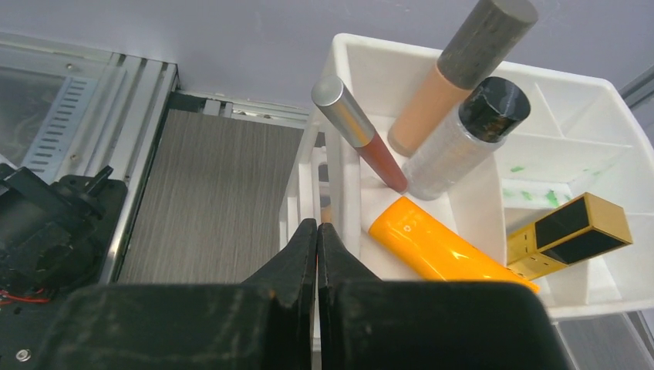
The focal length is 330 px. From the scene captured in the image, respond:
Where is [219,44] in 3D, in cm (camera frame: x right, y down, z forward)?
(-14.9, -20.9, 47.9)

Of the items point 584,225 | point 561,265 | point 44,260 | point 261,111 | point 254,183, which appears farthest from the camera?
point 261,111

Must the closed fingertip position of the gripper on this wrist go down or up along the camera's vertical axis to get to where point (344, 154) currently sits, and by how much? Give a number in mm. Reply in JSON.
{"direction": "up", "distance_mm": 36}

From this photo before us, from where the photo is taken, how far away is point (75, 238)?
10.20 inches

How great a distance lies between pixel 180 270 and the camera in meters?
0.371

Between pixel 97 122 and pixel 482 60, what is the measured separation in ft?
1.496

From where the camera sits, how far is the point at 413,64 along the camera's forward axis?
0.744 feet

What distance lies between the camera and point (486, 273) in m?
0.180

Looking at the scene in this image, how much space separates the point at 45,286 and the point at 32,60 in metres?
0.338

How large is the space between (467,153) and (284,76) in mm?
402

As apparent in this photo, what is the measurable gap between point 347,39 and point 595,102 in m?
0.212

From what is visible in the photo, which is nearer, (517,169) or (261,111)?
(517,169)

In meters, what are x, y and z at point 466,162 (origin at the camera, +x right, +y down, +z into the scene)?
(0.084, -0.016, 0.194)

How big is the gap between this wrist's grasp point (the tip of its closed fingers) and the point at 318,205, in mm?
134

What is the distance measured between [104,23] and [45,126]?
162 mm

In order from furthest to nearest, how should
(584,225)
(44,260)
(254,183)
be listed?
(254,183), (44,260), (584,225)

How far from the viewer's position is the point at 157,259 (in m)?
0.371

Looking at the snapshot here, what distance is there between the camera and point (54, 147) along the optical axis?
1.316ft

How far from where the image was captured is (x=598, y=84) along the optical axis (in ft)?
0.845

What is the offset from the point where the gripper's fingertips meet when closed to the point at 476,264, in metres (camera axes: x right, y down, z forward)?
(0.087, 0.023, 0.033)

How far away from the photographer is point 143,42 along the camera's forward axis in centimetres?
47.7

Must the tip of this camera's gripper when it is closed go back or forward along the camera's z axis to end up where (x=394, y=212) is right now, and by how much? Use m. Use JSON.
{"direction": "forward", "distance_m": 0.048}

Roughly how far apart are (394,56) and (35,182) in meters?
0.265

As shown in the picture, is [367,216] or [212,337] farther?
[367,216]

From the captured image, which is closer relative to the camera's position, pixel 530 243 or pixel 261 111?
pixel 530 243

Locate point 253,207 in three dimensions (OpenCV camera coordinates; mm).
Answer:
(-89, 24, 428)

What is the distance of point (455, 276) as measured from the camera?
17.9cm
